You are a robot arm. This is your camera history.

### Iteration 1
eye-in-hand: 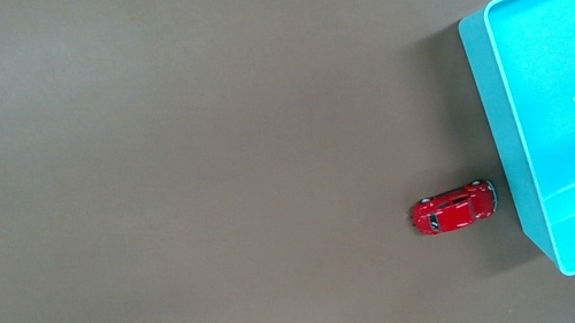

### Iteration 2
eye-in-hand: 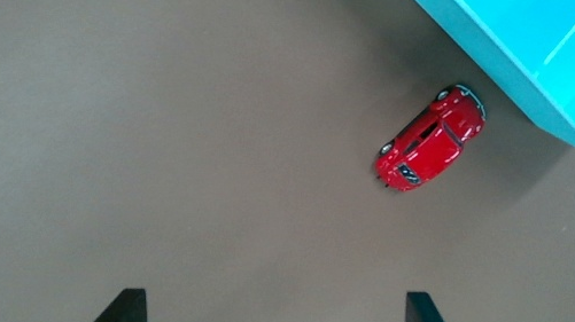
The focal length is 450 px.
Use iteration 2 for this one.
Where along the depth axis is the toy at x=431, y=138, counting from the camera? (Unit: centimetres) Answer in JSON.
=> {"value_cm": 37.6}
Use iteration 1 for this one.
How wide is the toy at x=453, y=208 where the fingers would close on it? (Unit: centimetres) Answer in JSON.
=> {"value_cm": 4.9}
